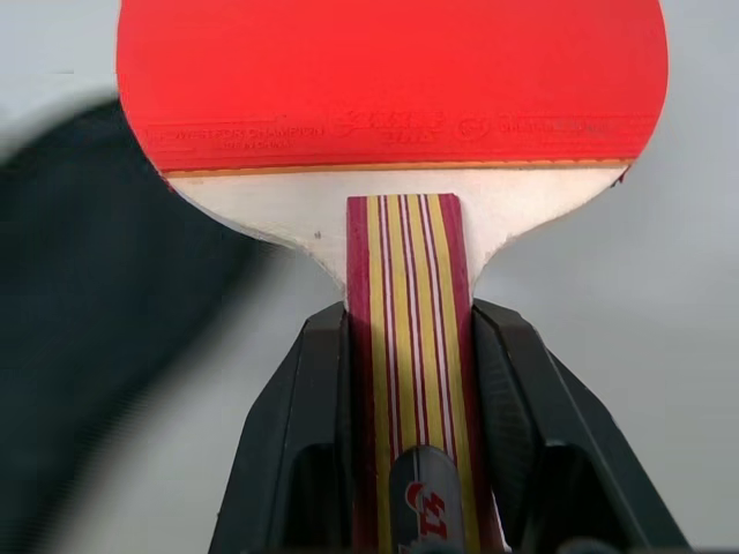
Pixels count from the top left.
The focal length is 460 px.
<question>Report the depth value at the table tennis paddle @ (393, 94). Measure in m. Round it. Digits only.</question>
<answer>0.11</answer>
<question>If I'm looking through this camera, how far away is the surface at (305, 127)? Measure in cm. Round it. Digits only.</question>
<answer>11</answer>
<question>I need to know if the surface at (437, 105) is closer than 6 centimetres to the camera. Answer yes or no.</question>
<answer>no</answer>
